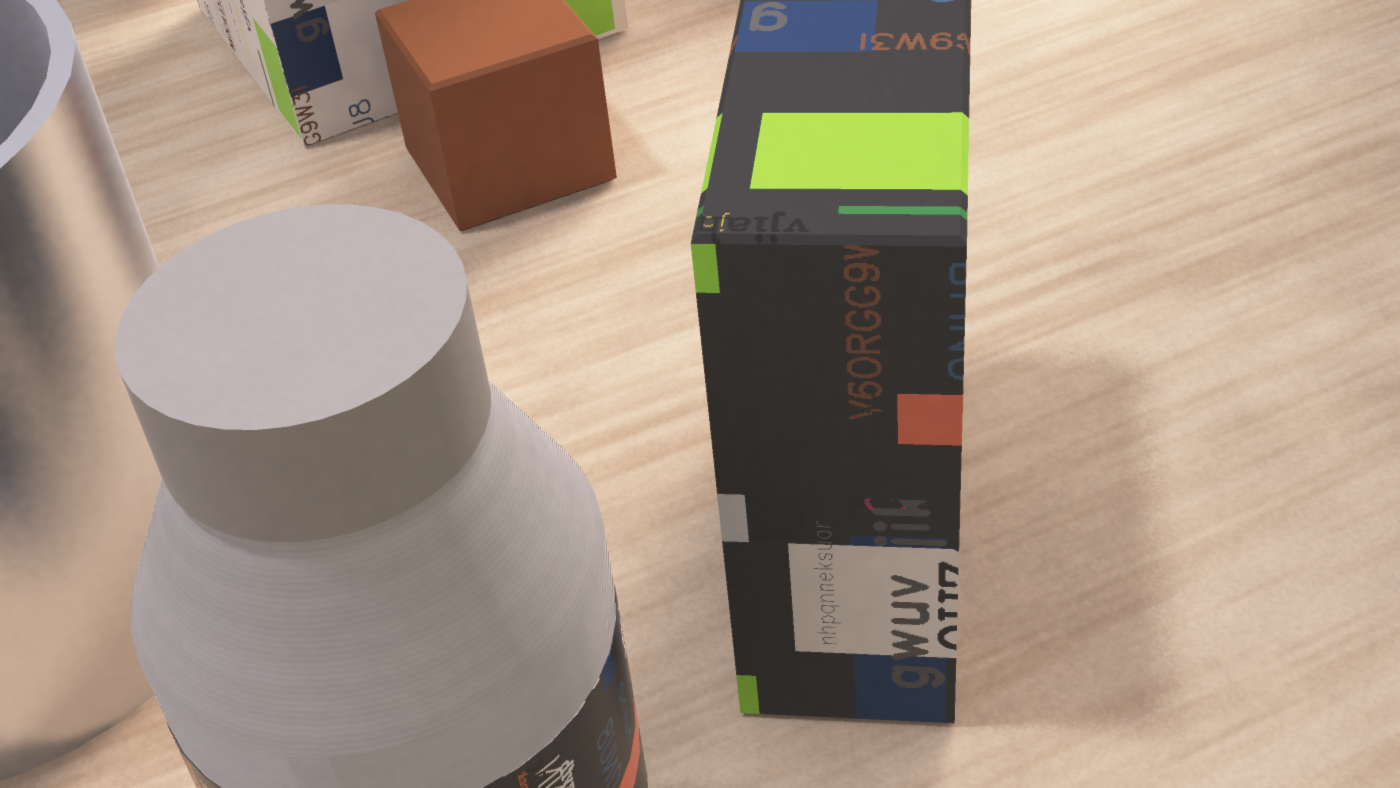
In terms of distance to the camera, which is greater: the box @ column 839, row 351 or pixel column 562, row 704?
the box @ column 839, row 351
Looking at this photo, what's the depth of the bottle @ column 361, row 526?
approx. 5.8 in
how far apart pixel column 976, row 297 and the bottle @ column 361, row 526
approx. 6.9 in
